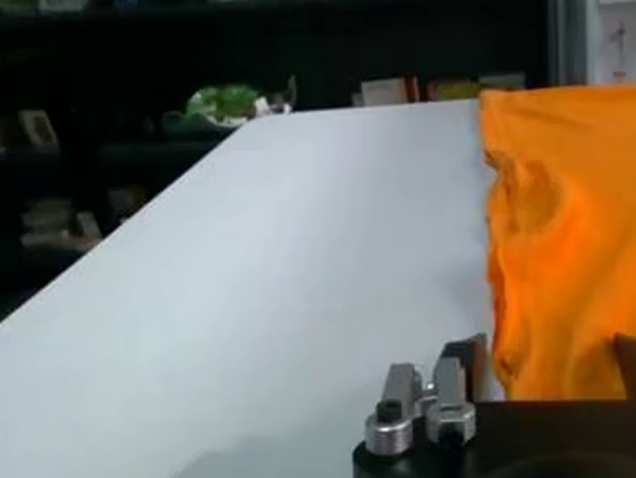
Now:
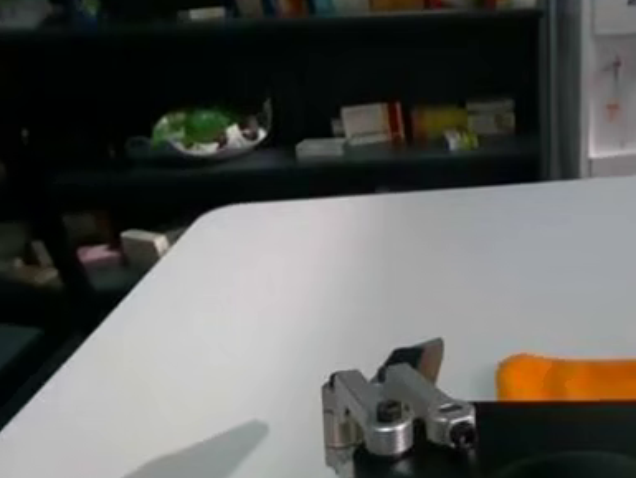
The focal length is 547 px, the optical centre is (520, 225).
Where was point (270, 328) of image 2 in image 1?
[312, 181]
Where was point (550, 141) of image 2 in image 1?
hidden
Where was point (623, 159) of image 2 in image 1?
hidden
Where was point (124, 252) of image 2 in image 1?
hidden
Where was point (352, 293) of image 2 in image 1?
[378, 162]
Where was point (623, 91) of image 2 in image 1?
[628, 59]
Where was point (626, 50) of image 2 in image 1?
[630, 19]
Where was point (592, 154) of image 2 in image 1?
hidden
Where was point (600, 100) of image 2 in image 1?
[606, 68]
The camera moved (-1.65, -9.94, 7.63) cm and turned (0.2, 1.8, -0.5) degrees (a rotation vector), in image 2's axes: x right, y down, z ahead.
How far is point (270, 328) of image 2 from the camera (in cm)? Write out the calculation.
Match in image 1: (312, 181)
Lens distortion: small
Without the rotation = (312, 181) rotated by (-0.2, -1.8, 0.5) degrees = (293, 180)
Shift in y = 180 - 328 = -148 px
Pixels from centre = 180 - 225 = -45 px
Depth = (focal length * move down - pixels from centre * move ahead) / shift = (547 * (-9.94) - (-45) * 7.63) / (-148) = (-5437.18 - (-343.35)) / (-148) = -5093.83 / (-148) = 34.4 cm
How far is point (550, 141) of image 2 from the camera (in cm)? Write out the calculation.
Match in image 1: hidden, so can't triangulate
Depth: about 164.5 cm
